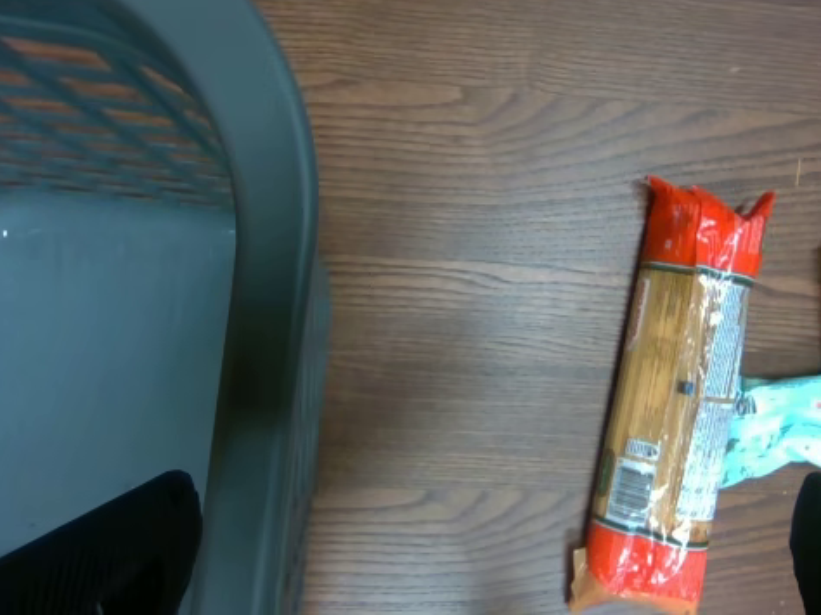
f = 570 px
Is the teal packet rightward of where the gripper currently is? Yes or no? Yes
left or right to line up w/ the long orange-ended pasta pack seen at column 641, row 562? Right
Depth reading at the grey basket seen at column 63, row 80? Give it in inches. 7.3 inches
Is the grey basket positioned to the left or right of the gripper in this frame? Left
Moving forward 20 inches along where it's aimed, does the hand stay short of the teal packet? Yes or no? No
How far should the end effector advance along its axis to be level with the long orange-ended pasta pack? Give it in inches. 7.5 inches
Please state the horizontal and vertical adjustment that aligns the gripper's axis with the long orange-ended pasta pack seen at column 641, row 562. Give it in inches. Right 4.1 inches, then down 9.8 inches
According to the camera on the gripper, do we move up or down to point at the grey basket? Up
